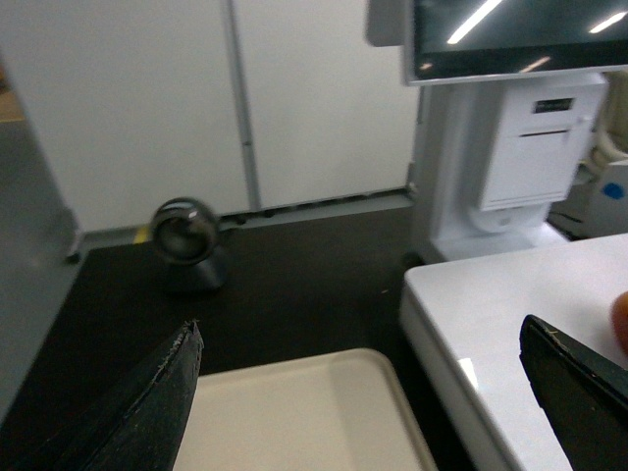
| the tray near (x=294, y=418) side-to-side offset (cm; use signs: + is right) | -3.7 |
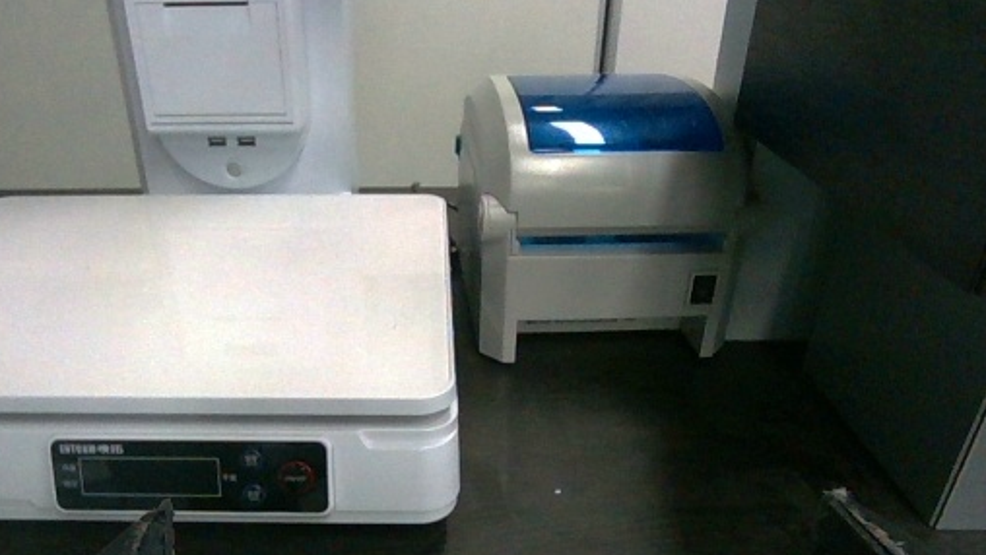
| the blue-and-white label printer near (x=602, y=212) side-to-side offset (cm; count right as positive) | +10.7 |
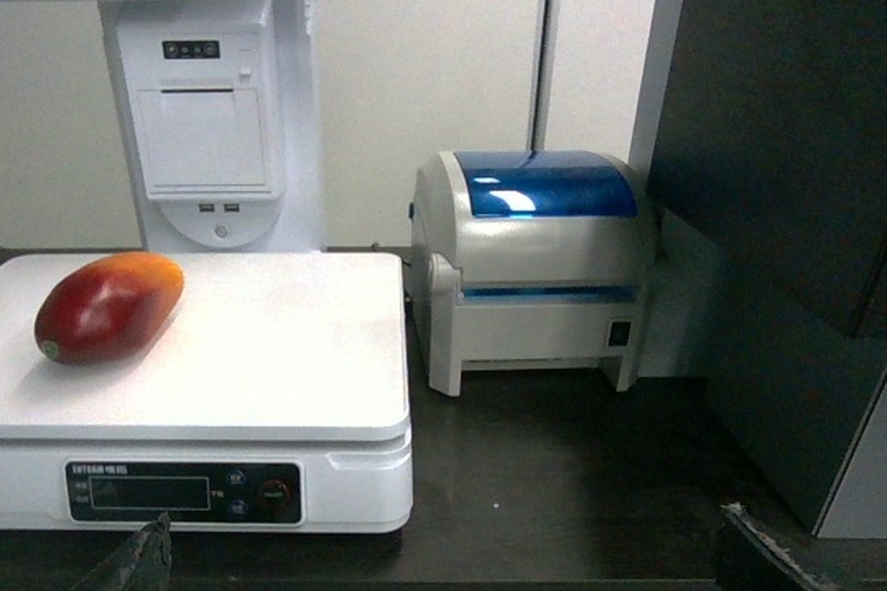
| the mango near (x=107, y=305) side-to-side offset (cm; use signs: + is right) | -16.8 |
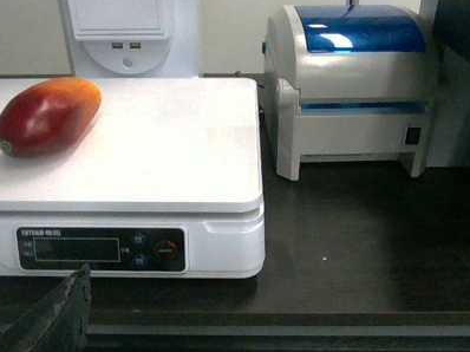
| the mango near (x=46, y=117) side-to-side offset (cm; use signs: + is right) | -16.7 |
